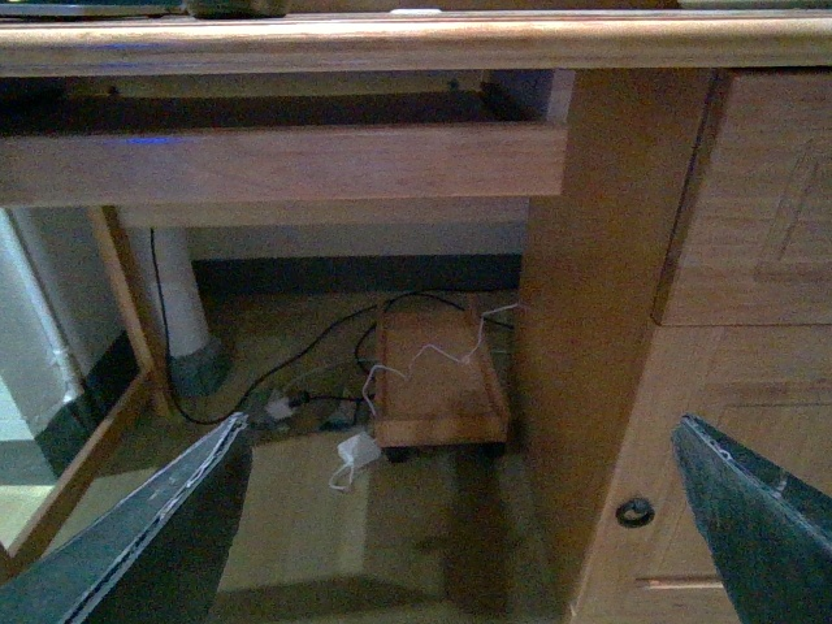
sideways alignment to the dark knob seen at (742, 325)	26.8 cm right
forward TCP travel left to the dark knob seen at (742, 325)	29.9 cm
